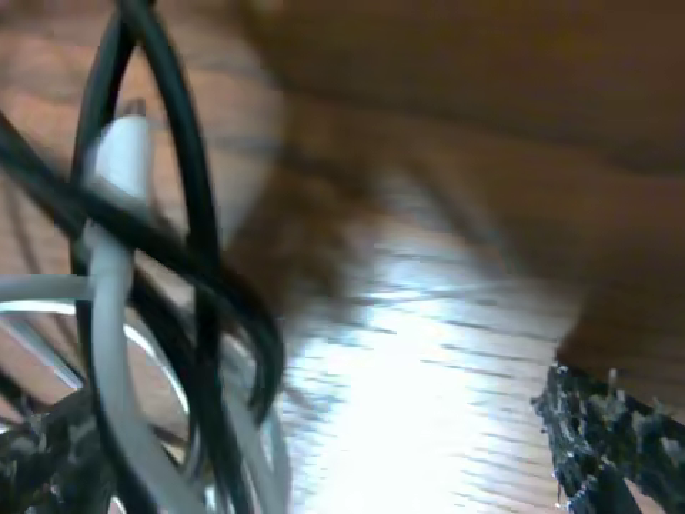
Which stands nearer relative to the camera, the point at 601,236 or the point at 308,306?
the point at 601,236

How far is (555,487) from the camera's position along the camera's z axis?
0.103 metres

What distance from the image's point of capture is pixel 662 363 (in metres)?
0.088

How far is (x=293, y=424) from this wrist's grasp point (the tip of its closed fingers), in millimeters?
26

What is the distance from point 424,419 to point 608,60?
3.09 inches

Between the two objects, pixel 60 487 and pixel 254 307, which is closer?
pixel 60 487

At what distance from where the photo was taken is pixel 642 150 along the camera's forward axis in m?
0.077

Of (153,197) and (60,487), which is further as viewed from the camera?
(153,197)

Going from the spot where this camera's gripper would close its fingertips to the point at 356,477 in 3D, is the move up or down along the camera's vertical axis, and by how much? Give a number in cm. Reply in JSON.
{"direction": "down", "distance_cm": 2.2}

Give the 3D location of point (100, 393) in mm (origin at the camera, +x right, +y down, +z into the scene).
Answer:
(-37, 21, 69)

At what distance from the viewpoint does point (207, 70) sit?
0.300 feet

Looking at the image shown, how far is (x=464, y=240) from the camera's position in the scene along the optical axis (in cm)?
9.0

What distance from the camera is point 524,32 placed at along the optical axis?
0.075 m

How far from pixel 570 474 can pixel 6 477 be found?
100 millimetres

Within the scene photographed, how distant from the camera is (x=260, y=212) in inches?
3.91

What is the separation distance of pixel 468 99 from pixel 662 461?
0.064 m

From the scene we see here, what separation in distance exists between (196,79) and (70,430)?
7.0 centimetres

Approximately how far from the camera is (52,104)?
0.341 feet

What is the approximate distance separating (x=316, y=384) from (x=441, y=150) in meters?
0.062

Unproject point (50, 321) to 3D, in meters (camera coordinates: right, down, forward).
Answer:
(-0.084, 0.019, 0.130)

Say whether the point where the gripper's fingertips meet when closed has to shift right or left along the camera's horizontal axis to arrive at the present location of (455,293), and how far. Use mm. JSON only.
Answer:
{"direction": "right", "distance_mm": 27}

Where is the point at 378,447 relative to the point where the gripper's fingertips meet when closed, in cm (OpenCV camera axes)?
(1.3, 1.2, 1.8)

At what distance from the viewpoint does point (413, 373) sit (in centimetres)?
10.3

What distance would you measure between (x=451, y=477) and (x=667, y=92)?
0.089 meters

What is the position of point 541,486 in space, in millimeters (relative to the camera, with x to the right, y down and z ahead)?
(44, 51, 104)
